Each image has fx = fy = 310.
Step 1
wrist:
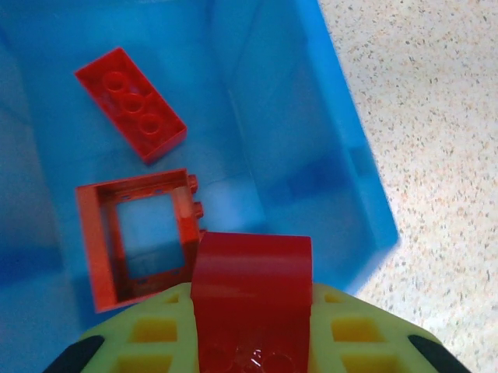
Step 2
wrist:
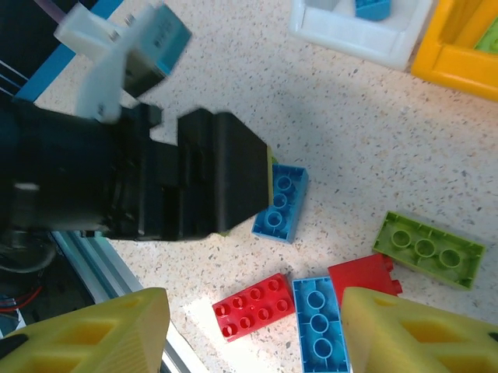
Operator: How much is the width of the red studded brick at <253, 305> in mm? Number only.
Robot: 31
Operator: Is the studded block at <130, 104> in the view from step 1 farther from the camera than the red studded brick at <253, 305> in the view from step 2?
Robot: No
